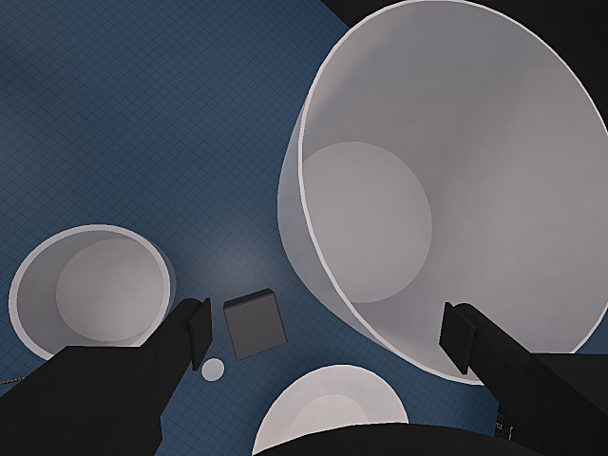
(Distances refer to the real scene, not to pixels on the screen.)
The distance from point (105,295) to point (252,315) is 13.0 centimeters.
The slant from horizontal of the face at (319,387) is 30°.
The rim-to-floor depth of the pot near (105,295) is 3.9 centimeters.
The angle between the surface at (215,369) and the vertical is 90°.
